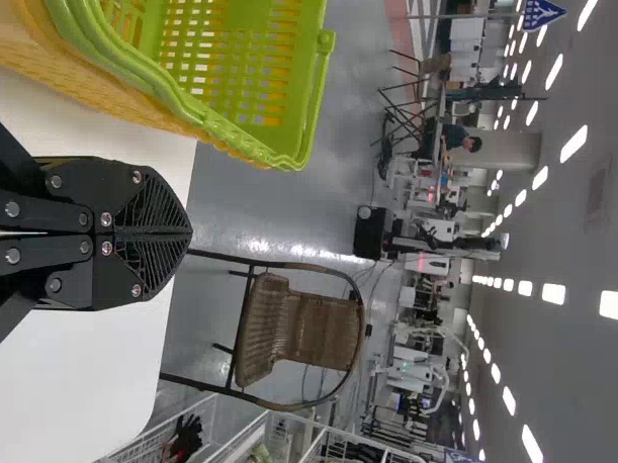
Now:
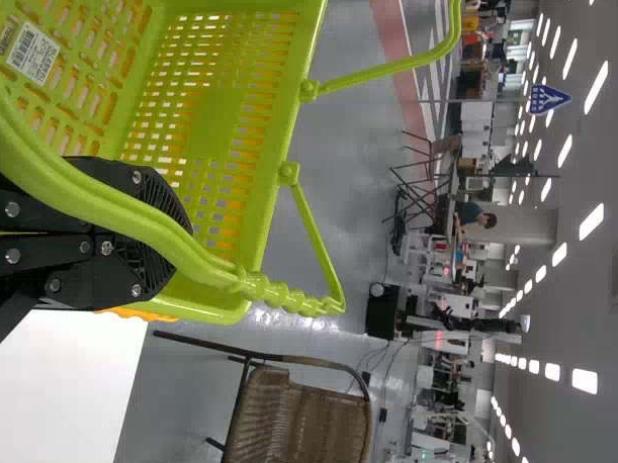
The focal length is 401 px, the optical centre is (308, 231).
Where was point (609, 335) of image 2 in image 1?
[579, 251]
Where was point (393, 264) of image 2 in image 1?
[380, 188]
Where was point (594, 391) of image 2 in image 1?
[561, 302]
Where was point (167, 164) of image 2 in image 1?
[210, 38]
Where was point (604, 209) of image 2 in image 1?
[587, 131]
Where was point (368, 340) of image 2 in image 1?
[356, 261]
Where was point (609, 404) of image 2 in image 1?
[576, 315]
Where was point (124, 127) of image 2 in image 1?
[162, 4]
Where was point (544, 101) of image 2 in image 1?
[538, 16]
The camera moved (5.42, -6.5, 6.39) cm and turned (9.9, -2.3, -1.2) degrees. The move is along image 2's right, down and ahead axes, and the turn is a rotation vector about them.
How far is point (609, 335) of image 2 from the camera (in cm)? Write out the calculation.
In image 1: (579, 251)
Lens distortion: small
With the camera's turn undone = (579, 251) rotated by (-9.9, 2.3, 1.2) degrees = (609, 330)
Parallax in y = 330 - 335 = -5 px, too small to triangulate
Estimated depth ≈ 485.5 cm
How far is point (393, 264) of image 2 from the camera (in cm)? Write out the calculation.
In image 1: (380, 188)
Lens distortion: small
With the camera's turn undone = (380, 188) rotated by (-9.9, 2.3, 1.2) degrees = (397, 259)
Parallax in y = 259 - 264 = -5 px, too small to triangulate
Estimated depth ≈ 542.2 cm
